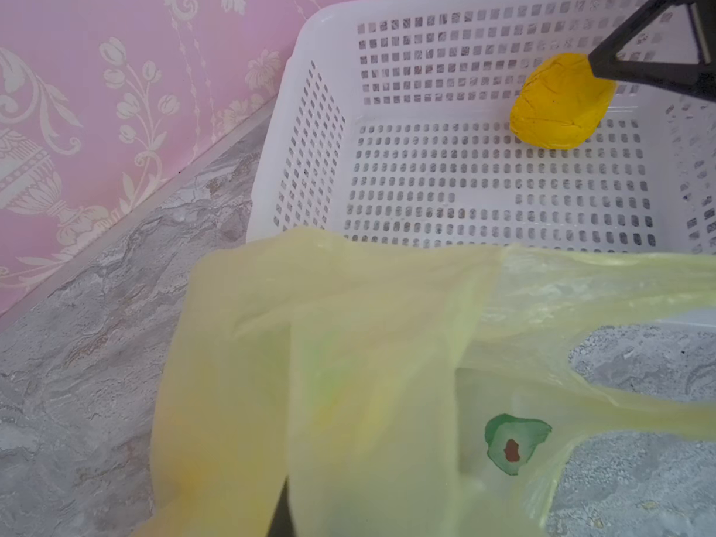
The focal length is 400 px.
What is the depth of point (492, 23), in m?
0.341
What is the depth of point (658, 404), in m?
0.278
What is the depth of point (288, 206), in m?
0.332
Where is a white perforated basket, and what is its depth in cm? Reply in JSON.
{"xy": [393, 156], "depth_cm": 40.7}
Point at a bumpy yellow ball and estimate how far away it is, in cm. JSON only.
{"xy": [565, 98], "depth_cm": 31.8}
